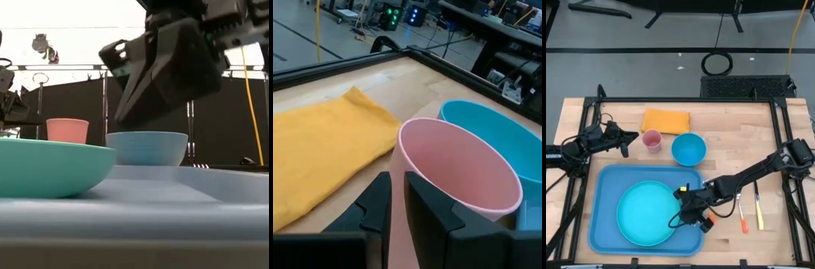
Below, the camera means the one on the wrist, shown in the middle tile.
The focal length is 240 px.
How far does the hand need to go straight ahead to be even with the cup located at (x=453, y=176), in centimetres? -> 6.9 centimeters ahead.
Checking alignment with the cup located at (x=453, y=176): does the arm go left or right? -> Right.
